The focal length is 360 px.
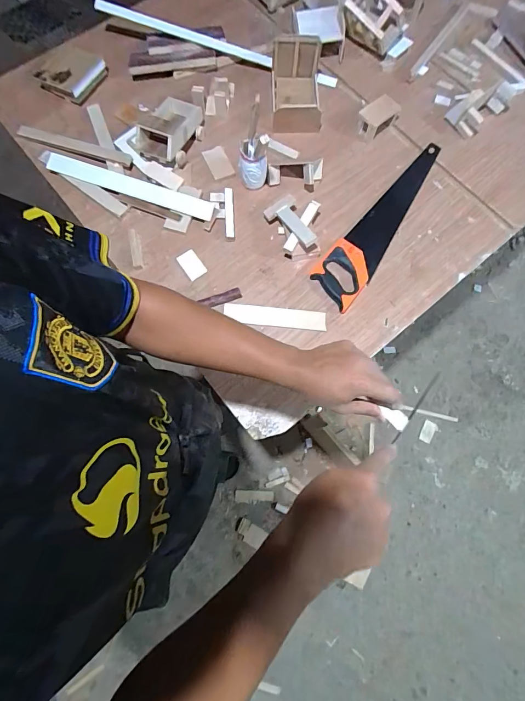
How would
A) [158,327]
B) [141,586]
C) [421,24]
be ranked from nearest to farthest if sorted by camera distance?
[141,586] < [158,327] < [421,24]

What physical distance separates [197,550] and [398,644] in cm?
78.0

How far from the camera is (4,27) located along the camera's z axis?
1.742 m

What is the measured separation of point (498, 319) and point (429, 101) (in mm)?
1031

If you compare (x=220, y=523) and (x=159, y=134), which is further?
(x=220, y=523)

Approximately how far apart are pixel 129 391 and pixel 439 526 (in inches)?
57.63

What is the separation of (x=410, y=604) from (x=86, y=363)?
151.0cm

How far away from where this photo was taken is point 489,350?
1526 mm

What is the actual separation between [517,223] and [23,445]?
1053mm

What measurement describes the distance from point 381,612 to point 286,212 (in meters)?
1.381

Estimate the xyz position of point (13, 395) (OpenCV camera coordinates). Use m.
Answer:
(-0.145, 0.026, 0.207)

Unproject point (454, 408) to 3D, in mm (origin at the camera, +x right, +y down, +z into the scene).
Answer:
(779, 235, 1445)

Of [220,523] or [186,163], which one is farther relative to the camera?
[220,523]

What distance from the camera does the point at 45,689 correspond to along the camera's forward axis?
0.697ft

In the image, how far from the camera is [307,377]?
43.7 cm

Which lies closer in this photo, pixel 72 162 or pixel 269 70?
pixel 72 162

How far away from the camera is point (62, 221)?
35.7 centimetres

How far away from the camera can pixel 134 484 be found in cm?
32.3

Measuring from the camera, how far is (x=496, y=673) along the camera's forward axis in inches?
48.33

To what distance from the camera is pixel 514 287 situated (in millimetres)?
1629

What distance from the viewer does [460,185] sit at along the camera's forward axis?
892 mm

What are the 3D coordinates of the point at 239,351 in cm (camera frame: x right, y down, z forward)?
(-2.9, 0.2, 44.2)

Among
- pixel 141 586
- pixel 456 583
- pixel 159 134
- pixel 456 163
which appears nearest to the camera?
pixel 141 586
